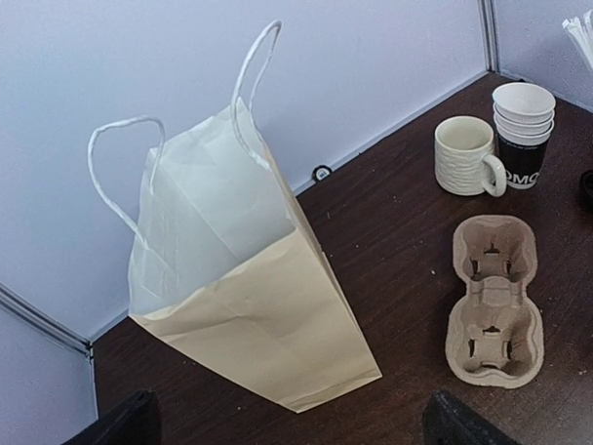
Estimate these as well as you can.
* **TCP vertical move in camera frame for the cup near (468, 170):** up
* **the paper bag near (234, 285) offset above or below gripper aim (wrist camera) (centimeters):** up by 0.1
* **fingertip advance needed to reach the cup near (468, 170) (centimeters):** 35.6
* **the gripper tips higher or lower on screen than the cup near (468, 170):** lower
